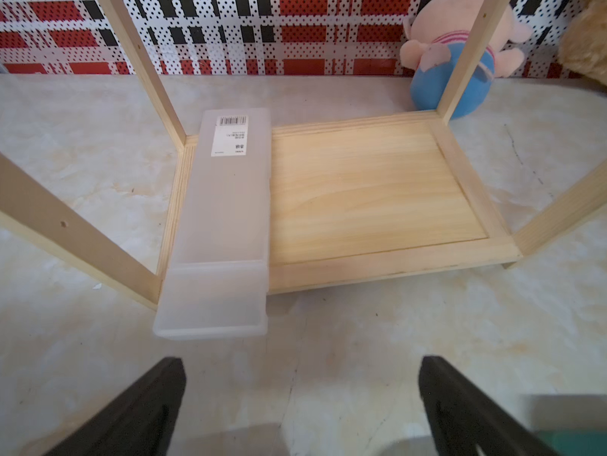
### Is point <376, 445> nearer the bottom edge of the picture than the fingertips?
yes

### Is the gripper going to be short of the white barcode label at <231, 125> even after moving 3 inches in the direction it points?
yes

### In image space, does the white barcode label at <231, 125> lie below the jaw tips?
no

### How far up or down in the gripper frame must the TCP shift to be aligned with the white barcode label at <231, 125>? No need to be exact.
2 inches up

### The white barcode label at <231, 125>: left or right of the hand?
left

